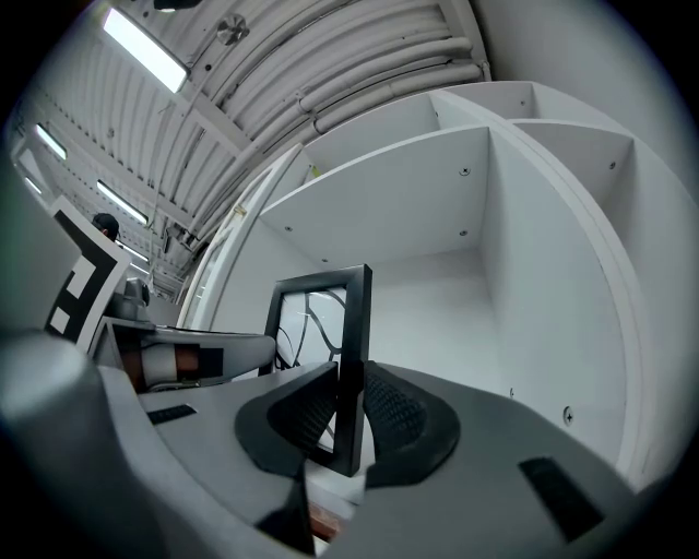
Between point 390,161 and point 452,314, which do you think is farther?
point 452,314

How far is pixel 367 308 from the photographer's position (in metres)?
0.120

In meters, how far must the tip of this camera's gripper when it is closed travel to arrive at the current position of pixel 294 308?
0.063

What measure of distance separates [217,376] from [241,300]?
20.7 cm

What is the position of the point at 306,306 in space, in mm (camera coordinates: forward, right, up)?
(138, -38, -22)

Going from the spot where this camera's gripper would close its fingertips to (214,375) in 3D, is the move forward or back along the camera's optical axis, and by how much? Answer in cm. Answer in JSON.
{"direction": "back", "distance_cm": 2.7}

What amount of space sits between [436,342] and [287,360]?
9.80 inches

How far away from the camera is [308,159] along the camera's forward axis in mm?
455

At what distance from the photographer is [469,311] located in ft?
0.829

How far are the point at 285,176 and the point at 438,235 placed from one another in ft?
1.306

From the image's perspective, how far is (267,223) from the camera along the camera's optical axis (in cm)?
32.0

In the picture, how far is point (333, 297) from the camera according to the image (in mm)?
129

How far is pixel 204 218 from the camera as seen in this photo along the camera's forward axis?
5.315 feet

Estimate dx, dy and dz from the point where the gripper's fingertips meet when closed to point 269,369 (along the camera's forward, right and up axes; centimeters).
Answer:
(2.5, -6.8, -2.9)

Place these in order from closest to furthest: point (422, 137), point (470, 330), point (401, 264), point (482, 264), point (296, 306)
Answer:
point (296, 306) < point (422, 137) < point (470, 330) < point (482, 264) < point (401, 264)

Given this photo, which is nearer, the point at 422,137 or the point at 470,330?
the point at 422,137

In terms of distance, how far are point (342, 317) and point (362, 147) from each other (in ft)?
1.666

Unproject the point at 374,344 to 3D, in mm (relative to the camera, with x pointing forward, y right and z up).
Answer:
(319, 47, -129)

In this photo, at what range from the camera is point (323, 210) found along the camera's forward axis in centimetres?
29.3

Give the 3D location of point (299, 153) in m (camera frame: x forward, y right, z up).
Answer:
(0.421, -0.156, 0.390)

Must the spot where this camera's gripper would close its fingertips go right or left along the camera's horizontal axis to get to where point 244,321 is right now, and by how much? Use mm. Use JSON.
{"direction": "left", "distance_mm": 180}

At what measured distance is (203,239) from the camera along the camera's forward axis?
6.132 ft

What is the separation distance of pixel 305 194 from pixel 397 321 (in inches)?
11.49

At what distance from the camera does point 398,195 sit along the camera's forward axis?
24.7 cm

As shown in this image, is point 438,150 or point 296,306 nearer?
point 296,306

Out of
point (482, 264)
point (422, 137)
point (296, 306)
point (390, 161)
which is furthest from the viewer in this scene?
point (482, 264)

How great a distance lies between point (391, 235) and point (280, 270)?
0.249m
